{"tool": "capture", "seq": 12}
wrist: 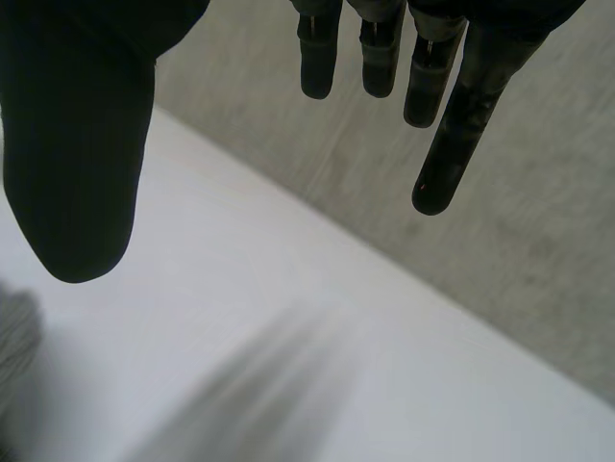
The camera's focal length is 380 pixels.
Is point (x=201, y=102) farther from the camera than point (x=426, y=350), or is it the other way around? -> Point (x=201, y=102), it's more distant.
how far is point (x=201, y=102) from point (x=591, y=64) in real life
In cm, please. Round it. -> 69 cm
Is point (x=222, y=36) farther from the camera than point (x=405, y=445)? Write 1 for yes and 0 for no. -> 1
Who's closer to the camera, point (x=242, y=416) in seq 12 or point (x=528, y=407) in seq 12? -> Point (x=242, y=416) in seq 12, it seems.
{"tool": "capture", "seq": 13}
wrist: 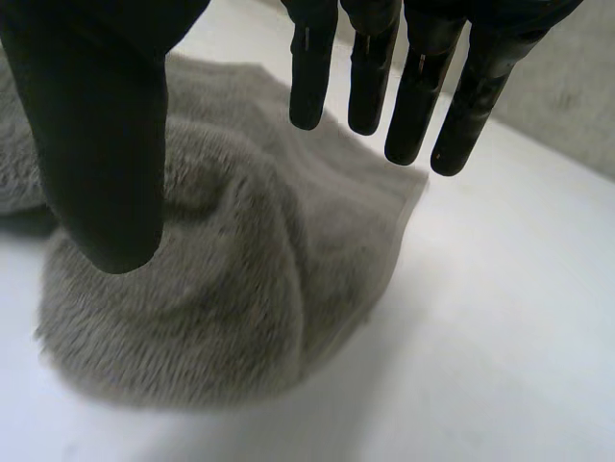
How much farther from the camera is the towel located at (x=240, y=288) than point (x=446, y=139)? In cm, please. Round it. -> By about 2 cm.
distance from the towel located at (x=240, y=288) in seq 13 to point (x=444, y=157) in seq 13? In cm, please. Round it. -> 9 cm or so.
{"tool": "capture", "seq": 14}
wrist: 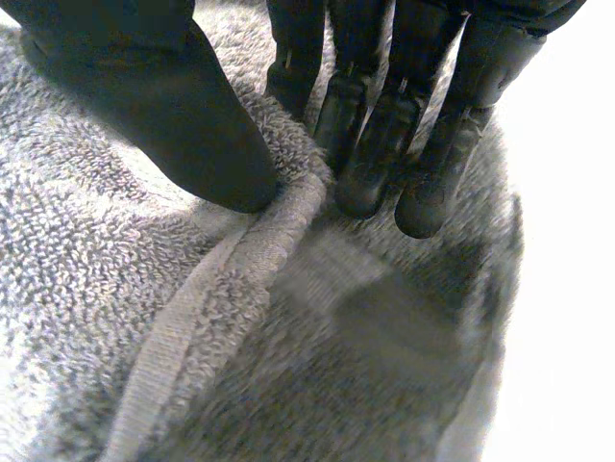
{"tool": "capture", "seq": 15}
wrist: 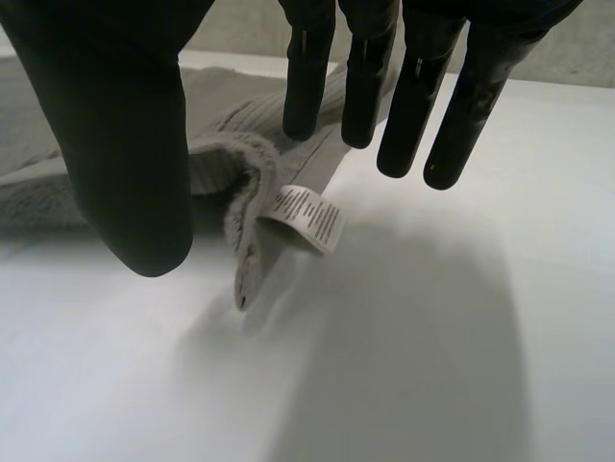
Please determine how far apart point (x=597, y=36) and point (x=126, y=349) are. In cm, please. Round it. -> It comes to 71 cm.
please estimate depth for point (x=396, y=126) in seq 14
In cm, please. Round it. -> That's 13 cm.
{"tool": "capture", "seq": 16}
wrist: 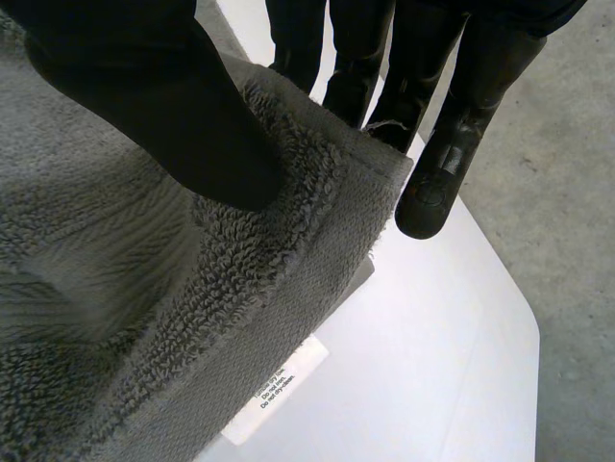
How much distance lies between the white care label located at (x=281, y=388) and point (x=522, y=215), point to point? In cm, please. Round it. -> Straight line: 51 cm.
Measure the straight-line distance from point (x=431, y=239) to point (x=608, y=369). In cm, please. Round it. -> My estimate is 40 cm.
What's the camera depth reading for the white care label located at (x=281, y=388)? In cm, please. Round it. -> About 21 cm from the camera.
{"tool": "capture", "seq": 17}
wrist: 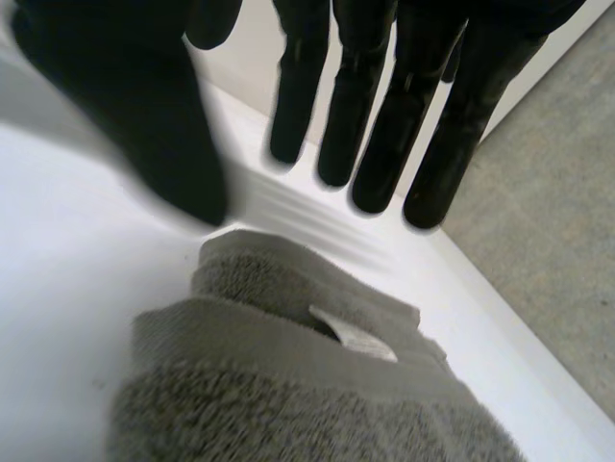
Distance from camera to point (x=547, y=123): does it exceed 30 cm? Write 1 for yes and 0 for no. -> 1
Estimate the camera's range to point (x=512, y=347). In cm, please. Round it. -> Looks like 43 cm.
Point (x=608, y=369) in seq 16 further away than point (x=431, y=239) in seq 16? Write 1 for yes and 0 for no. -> 1
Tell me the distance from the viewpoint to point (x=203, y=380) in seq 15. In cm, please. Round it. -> Its depth is about 12 cm.
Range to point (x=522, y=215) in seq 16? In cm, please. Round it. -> 57 cm.
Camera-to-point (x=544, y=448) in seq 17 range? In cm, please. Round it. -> Depth: 28 cm.
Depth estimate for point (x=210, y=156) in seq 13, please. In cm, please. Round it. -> I'd say 16 cm.
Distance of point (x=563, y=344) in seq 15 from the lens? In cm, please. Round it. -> It's 13 cm away.
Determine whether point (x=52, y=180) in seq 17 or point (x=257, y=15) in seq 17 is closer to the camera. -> Closer: point (x=52, y=180) in seq 17
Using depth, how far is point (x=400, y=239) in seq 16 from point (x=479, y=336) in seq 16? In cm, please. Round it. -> approx 15 cm
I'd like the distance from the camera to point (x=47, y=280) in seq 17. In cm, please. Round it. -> 14 cm or so.
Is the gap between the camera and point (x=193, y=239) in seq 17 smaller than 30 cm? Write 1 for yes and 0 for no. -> 1
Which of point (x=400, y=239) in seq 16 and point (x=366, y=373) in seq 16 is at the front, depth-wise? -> Point (x=366, y=373) in seq 16 is nearer.
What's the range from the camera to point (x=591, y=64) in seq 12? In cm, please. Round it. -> Depth: 52 cm.
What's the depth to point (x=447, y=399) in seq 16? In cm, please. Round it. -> Point (x=447, y=399) in seq 16 sits about 32 cm away.
